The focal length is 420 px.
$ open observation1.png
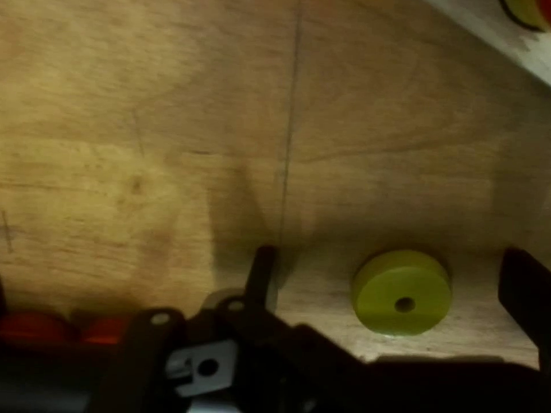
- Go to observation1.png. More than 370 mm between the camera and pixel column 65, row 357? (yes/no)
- no
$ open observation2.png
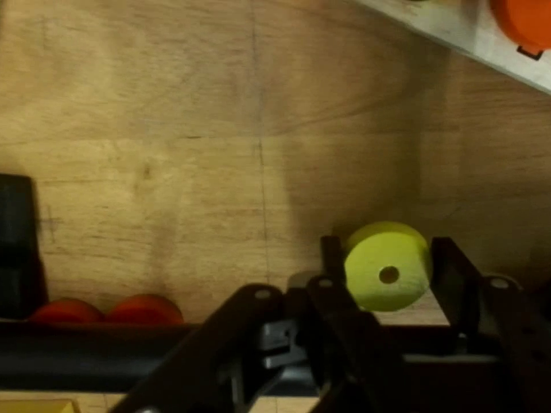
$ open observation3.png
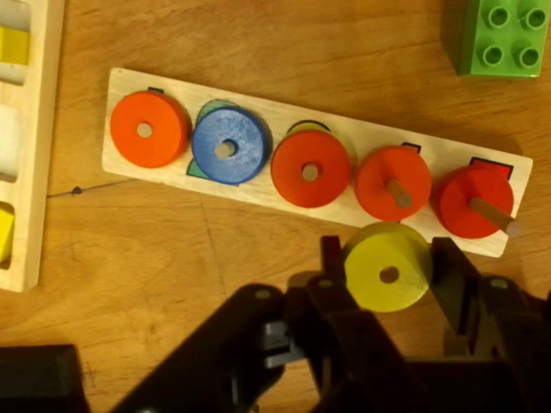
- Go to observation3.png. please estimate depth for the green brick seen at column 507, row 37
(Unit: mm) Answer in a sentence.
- It's roughly 181 mm from the lens.
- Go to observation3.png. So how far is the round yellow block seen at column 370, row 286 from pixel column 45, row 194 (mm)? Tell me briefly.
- Just about 192 mm.
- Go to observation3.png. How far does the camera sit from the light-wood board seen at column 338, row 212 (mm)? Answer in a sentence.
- I'd say 216 mm.
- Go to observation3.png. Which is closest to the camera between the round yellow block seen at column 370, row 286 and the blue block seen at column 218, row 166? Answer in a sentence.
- That would be the round yellow block.
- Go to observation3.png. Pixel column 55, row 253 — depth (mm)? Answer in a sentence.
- I'd estimate 257 mm.
